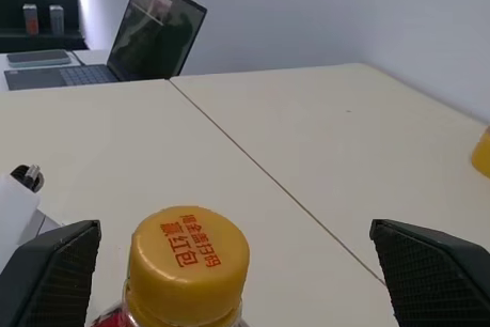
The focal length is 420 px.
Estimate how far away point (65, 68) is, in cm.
94.5
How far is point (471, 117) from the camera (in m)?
0.666
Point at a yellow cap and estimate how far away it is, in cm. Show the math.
Location: (188, 252)
Opposite edges: (129, 268), (242, 284)
Apparent span = √((242 − 129)² + (284 − 268)²) = 114 px
Actual span ≈ 2.2 cm
Distance = focal length × actual span / apparent span = 420 × 2.2 / 114 = 8.1 cm
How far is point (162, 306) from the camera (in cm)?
8.0
